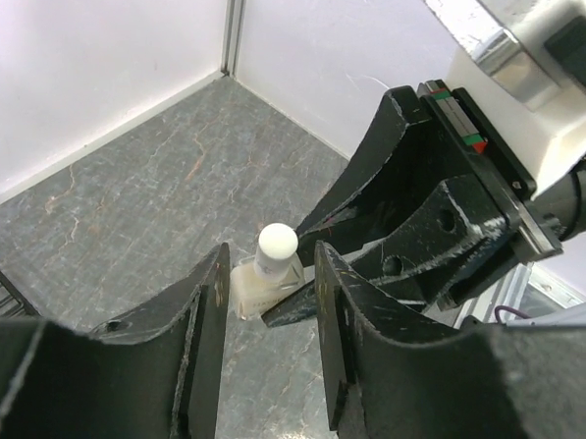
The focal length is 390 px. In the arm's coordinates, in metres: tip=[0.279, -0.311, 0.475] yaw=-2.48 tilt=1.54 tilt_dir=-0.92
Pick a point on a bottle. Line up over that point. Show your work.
Bottle: at (264, 279)
Going straight down, the gripper lands at: (273, 252)
Gap right in the image: about 0.001 m
Gap up in the image: about 0.003 m
Image right, in the arm's axes = (cos(yaw), sin(yaw)) = (cos(-2.48), sin(-2.48)) = (-0.789, -0.614)
Image up, in the arm's axes = (-sin(yaw), cos(yaw)) = (0.614, -0.789)
Move = gap right * image right + gap up * image up = 0.001 * (-0.789, -0.614) + 0.003 * (0.614, -0.789) = (0.001, -0.003) m
New position = tip + move = (0.279, -0.311) + (0.001, -0.003) = (0.280, -0.314) m
Distance to move = sqrt(0.001^2 + (-0.003)^2) = 0.003 m
Lined up to begin with (within 0.02 m)? 0.003 < 0.02, so yes
